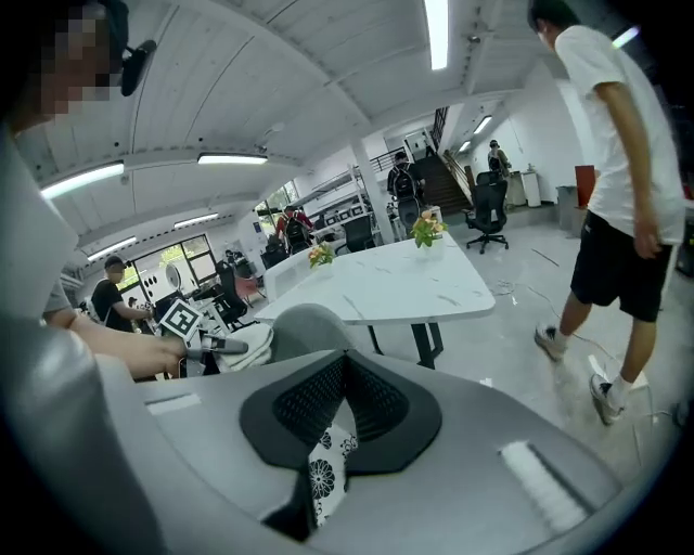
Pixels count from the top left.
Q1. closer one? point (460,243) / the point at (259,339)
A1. The point at (259,339) is the nearer one.

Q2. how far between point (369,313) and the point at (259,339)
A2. Approximately 27.0 centimeters.

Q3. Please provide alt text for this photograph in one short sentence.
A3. A fisheye view shows several people in a bright, white-walled indoor workspace.

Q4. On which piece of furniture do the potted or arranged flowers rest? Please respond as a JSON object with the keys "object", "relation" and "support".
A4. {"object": "flowers", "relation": "on", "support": "white table"}

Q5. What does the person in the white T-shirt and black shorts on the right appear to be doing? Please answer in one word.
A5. Walking

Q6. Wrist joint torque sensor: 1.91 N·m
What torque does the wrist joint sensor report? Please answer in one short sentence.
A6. The wrist joint sensor reports a torque of 1.91 N·m.

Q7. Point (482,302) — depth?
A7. Approximately 22.8 centimeters.

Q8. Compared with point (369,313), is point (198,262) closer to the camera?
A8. no

